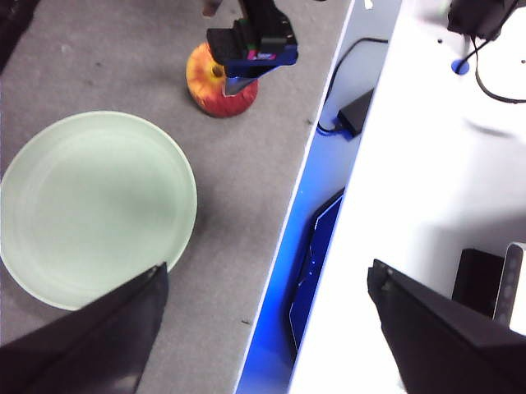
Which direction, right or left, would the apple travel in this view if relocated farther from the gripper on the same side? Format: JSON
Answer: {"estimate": "left"}
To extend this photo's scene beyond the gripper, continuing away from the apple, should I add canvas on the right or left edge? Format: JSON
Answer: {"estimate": "right"}
